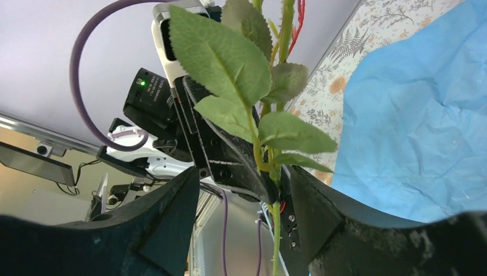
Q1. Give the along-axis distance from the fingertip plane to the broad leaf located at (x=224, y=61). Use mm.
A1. About 6mm.

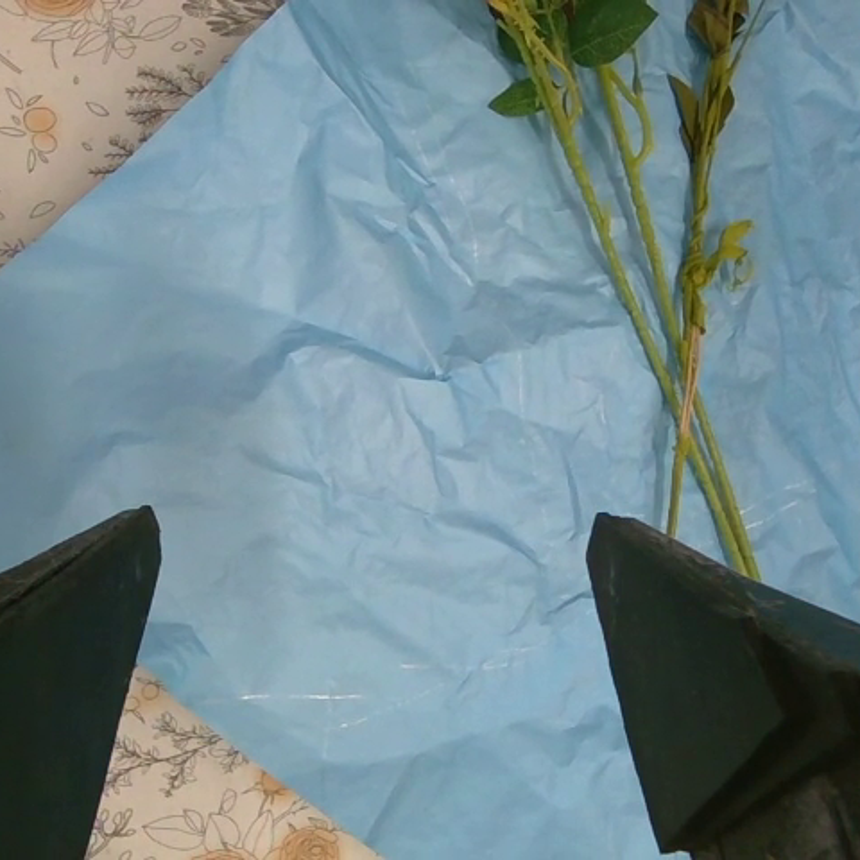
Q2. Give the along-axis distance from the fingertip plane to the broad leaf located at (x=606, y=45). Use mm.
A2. About 274mm.

